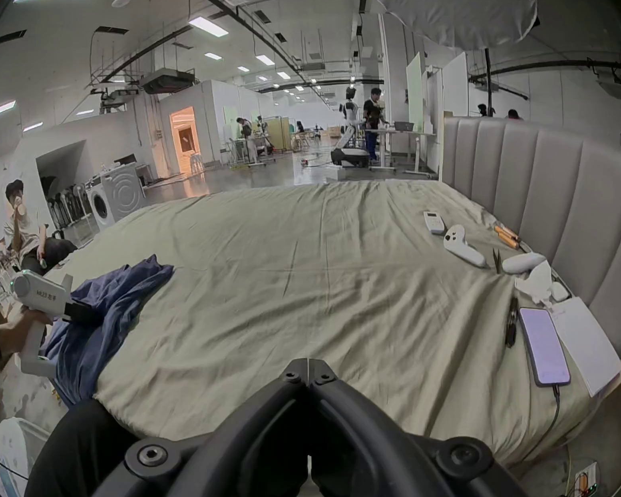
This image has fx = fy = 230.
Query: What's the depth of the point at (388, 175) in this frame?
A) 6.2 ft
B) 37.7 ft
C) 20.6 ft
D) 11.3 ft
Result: D
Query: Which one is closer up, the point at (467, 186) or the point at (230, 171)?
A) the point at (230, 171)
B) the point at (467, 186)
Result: B
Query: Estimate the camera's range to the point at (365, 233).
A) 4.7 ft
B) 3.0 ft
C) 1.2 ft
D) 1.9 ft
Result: D
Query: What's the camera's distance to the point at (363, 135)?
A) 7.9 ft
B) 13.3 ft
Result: B
